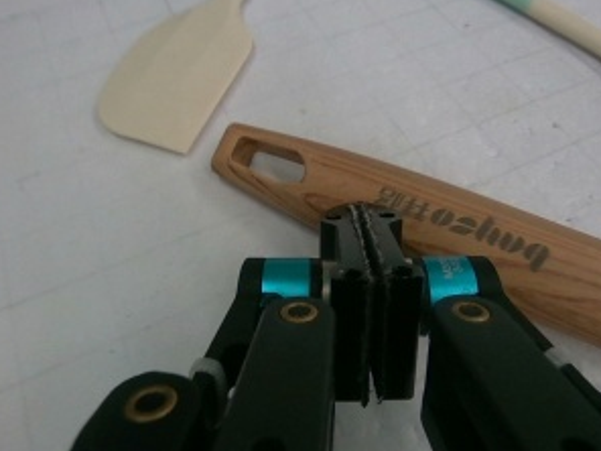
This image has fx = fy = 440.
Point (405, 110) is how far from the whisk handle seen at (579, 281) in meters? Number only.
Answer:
0.08
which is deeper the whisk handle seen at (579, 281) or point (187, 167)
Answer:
point (187, 167)
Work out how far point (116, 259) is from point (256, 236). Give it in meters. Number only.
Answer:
0.04
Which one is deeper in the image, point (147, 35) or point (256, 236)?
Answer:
point (147, 35)
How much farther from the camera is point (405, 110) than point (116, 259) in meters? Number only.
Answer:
0.03
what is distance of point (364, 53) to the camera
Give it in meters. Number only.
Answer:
0.16
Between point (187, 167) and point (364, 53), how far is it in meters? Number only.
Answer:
0.08
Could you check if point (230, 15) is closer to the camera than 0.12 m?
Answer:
no
